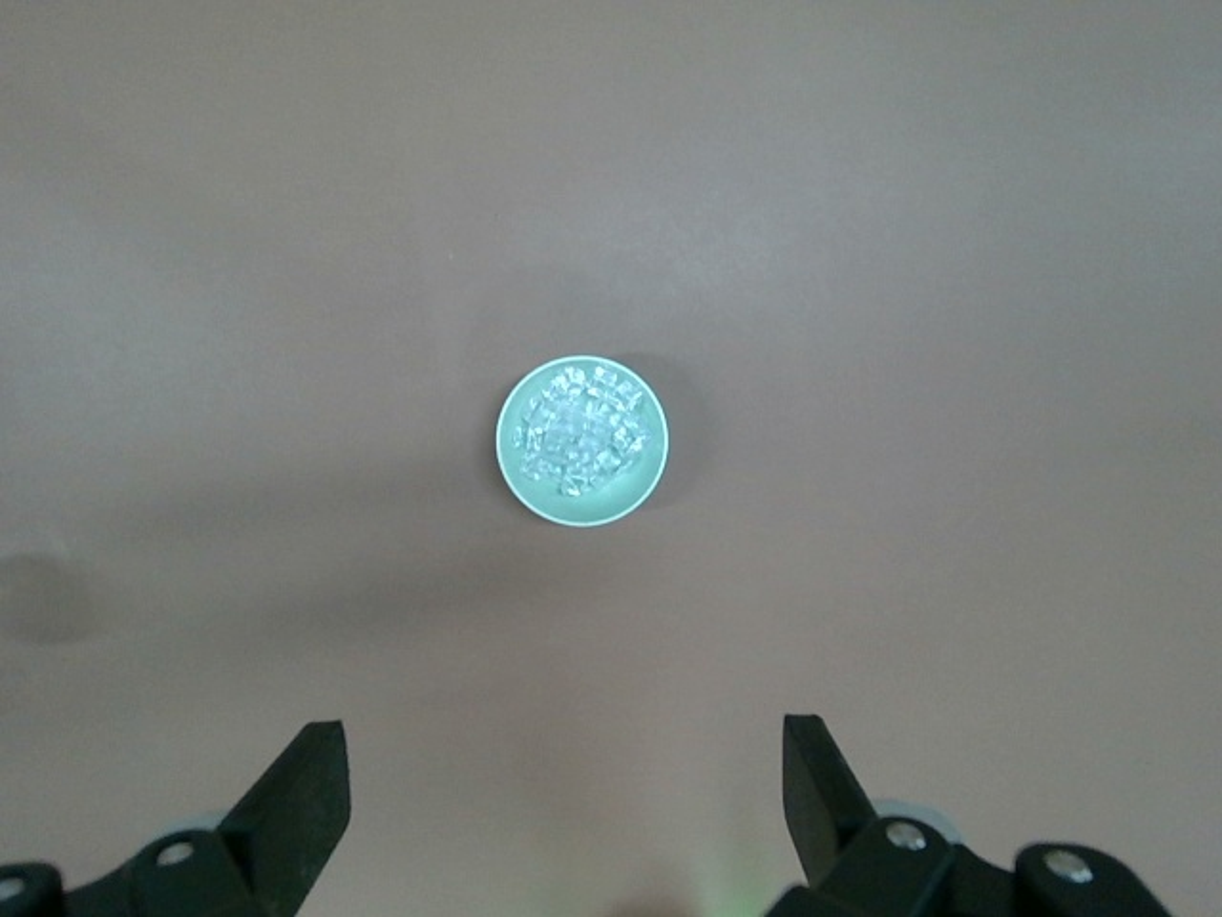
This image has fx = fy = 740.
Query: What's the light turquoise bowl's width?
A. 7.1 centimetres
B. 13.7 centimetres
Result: B
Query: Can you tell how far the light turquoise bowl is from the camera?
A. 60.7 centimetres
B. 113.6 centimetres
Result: A
